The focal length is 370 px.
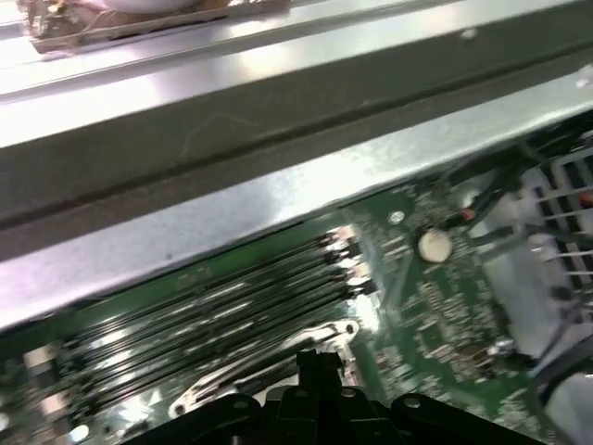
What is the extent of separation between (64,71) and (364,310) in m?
0.214

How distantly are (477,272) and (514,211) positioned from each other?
0.211 ft

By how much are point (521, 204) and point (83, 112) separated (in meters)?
0.286

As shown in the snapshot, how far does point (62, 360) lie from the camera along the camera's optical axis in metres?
0.160

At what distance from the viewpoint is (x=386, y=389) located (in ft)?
0.663

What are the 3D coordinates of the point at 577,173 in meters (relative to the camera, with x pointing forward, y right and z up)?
(0.218, 0.169, 0.032)

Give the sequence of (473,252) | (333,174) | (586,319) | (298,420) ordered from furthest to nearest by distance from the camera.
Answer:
(586,319) > (473,252) > (298,420) > (333,174)

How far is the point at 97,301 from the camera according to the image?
174 millimetres

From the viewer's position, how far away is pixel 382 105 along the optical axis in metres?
0.052

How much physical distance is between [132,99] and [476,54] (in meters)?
0.195

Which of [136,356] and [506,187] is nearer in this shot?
[136,356]

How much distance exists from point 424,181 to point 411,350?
100 millimetres

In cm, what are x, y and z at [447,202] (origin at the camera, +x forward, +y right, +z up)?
(22.8, 9.5, 1.5)

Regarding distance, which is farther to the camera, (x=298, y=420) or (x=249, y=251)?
(x=249, y=251)

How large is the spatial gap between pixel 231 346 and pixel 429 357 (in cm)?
11.4

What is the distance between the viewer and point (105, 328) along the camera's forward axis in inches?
6.85

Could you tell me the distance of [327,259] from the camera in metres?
0.201

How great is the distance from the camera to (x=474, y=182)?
9.92 inches

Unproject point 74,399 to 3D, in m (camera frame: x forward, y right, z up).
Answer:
(0.158, -0.097, -0.075)

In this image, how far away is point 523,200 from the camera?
256 millimetres

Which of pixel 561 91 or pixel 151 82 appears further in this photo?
pixel 151 82

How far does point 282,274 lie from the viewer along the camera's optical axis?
196mm

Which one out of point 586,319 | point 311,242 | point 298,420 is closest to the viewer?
point 298,420
